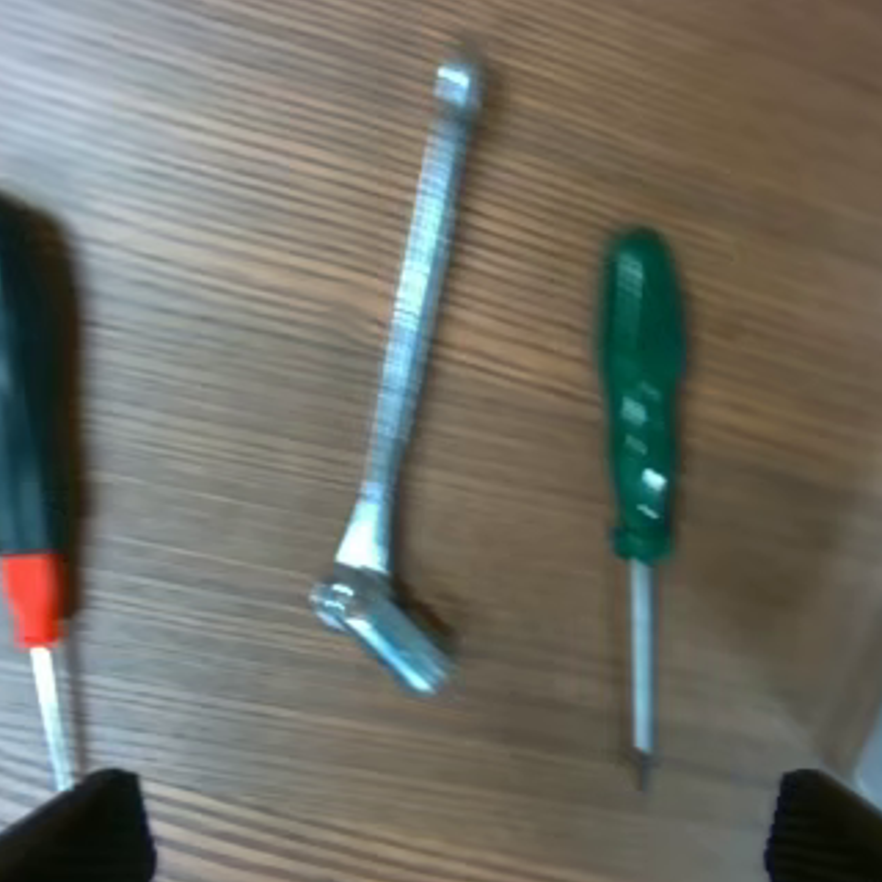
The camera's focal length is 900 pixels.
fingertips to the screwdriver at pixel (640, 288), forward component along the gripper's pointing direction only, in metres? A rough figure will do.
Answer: The screwdriver at pixel (640, 288): 0.12 m.
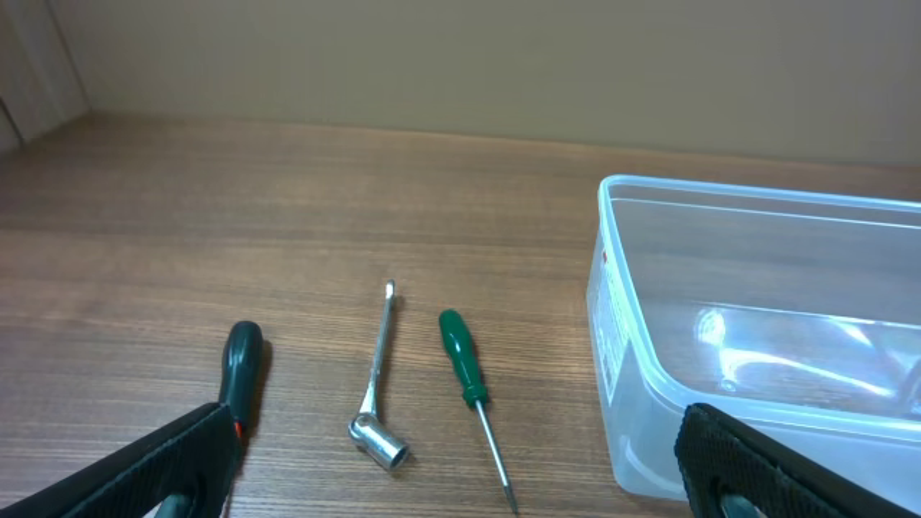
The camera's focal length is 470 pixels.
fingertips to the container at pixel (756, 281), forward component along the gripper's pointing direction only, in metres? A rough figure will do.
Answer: The container at pixel (756, 281): 0.22 m.
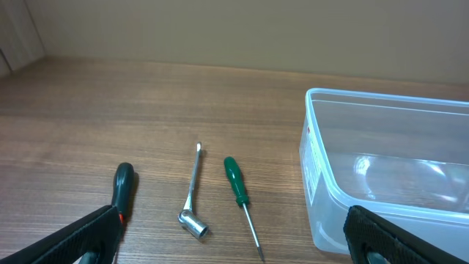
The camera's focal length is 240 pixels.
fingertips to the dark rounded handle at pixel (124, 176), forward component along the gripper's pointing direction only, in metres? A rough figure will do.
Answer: The dark rounded handle at pixel (124, 176): 0.16 m.
